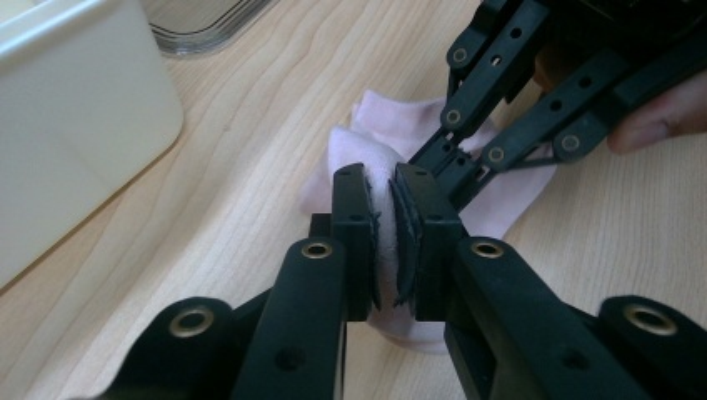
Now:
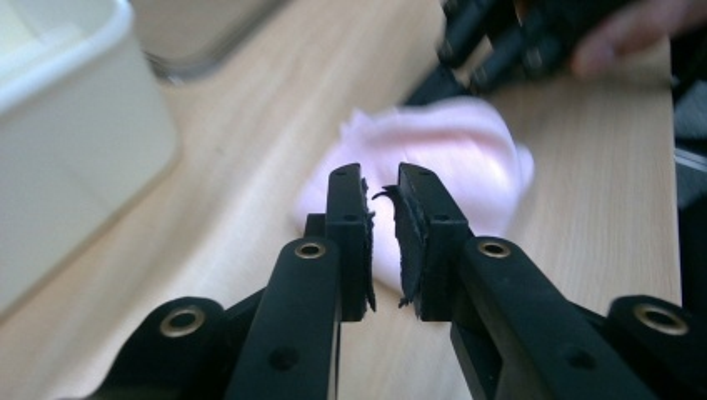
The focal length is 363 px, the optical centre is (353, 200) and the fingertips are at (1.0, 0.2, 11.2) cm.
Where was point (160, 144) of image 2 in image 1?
[163, 117]
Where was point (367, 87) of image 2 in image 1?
[384, 65]
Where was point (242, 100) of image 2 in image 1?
[250, 75]
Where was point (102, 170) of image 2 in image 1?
[100, 142]
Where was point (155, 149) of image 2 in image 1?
[157, 121]
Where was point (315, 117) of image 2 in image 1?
[328, 96]
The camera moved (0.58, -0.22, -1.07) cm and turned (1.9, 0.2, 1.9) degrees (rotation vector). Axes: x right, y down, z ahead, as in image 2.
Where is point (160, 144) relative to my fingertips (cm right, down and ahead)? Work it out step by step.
Match in image 1: (163, 117)
Lens distortion: small
With the camera's turn undone = (163, 117) rotated by (-1.9, -0.2, -1.9) degrees = (160, 136)
Parallax in y = 136 - 144 = -8 px, too small to triangulate
Depth by eye ~ 17.6 cm
Right of the camera = (x - centre x) * depth / focal length = (160 - 353) * 17.6 / 363 = -9.4 cm
Down from the camera = (y - centre y) * depth / focal length = (144 - 200) * 17.6 / 363 = -2.7 cm
From the fingertips = (right, down, depth) - fingertips = (-9.4, -2.7, 17.6) - (1.0, 0.2, 11.2) = (-10.4, -2.9, 6.4) cm
Between the fingers? no
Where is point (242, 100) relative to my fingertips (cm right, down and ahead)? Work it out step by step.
Match in image 1: (250, 75)
Lens distortion: small
With the camera's turn undone = (250, 75) rotated by (-1.9, -0.2, -1.9) degrees = (246, 92)
Parallax in y = 92 - 100 = -8 px, too small to triangulate
Depth by eye ~ 22.0 cm
Right of the camera = (x - centre x) * depth / focal length = (242 - 353) * 22.0 / 363 = -6.7 cm
Down from the camera = (y - centre y) * depth / focal length = (100 - 200) * 22.0 / 363 = -6.1 cm
From the fingertips = (right, down, depth) - fingertips = (-6.7, -6.1, 22.0) - (1.0, 0.2, 11.2) = (-7.7, -6.3, 10.8) cm
Between the fingers? no
